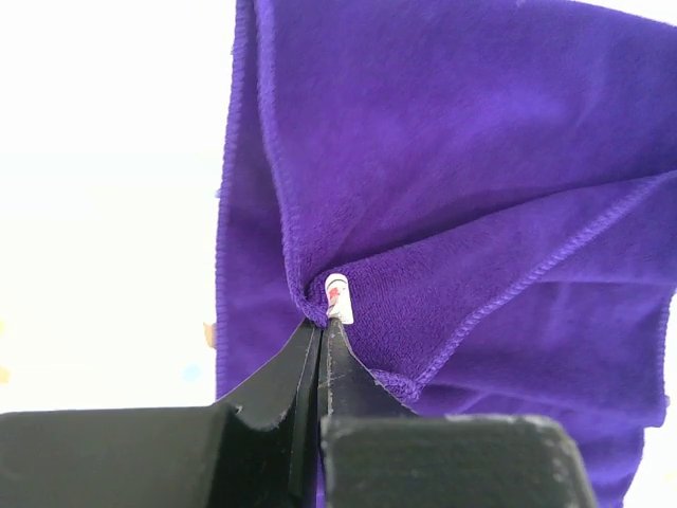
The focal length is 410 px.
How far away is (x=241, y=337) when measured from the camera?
0.207 meters

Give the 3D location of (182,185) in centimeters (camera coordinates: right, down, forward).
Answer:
(-7.6, -3.4, 19.3)

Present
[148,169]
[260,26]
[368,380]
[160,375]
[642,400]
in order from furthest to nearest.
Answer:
[642,400] → [160,375] → [148,169] → [260,26] → [368,380]

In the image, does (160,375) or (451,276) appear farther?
(160,375)

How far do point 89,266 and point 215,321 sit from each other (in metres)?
0.066

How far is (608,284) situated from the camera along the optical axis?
23.9 cm

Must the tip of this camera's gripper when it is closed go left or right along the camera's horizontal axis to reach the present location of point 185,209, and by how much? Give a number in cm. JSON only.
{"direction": "left", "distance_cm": 6.8}

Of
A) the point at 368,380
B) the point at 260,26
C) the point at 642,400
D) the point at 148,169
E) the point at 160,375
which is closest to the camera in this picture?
the point at 368,380

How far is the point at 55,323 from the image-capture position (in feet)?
0.670

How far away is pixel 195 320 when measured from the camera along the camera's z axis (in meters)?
0.216

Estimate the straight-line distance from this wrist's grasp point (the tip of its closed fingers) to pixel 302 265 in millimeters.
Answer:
28

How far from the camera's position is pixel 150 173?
188 millimetres

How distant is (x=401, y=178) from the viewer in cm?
18.9

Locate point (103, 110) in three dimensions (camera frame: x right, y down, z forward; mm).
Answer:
(-105, -64, 177)

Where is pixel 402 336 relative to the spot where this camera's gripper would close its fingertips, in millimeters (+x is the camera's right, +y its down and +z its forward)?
(32, 8, 22)

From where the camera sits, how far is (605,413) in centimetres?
25.5

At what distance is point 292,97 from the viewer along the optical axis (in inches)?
6.62

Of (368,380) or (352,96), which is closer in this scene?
(368,380)

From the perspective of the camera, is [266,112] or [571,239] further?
[571,239]

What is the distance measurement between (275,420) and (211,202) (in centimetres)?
15.4

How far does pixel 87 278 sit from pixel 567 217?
9.28 inches

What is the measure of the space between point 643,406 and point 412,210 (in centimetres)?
20.6

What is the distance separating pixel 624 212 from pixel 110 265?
0.254 m

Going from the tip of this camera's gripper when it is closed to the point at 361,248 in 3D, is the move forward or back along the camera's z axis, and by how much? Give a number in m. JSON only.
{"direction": "forward", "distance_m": 0.036}

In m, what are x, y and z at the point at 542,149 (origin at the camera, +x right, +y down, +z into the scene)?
(0.097, -0.053, 0.202)

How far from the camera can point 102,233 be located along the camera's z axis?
194 mm

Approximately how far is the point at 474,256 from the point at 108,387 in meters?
0.202
